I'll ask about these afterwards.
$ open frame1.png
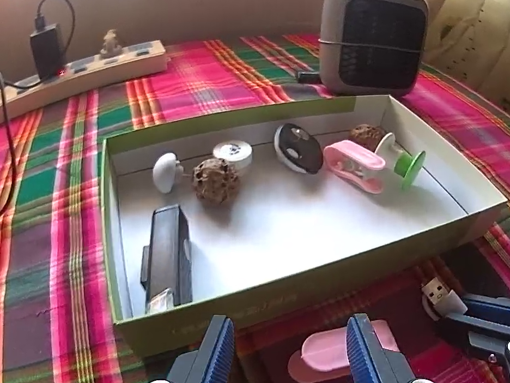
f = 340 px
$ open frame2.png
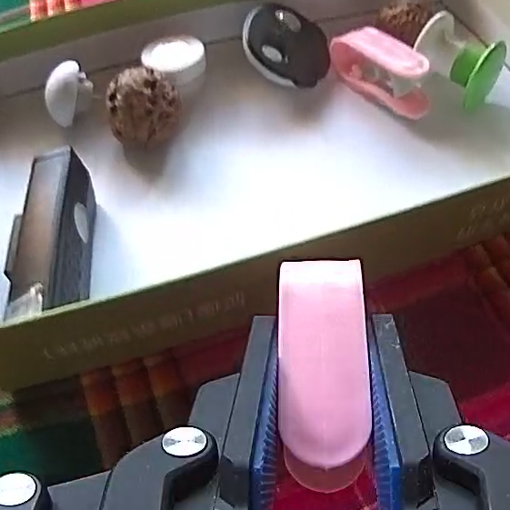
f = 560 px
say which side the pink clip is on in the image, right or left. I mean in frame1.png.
right

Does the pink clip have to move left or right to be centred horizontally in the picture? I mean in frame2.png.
left

